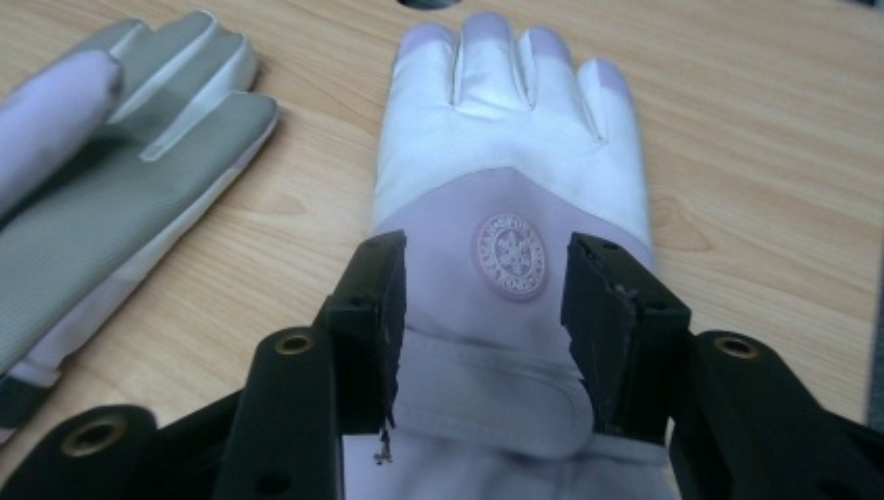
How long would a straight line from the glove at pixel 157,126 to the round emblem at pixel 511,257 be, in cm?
Taking depth into account, the glove at pixel 157,126 and the round emblem at pixel 511,257 are 17.0 centimeters apart.
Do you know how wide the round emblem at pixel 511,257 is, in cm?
The physical width of the round emblem at pixel 511,257 comes out to 1.9 centimeters.
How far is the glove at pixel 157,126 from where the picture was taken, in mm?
From the lens, the glove at pixel 157,126 is about 198 millimeters away.
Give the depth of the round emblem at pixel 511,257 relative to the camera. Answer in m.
From where the picture was taken, the round emblem at pixel 511,257 is about 0.128 meters away.
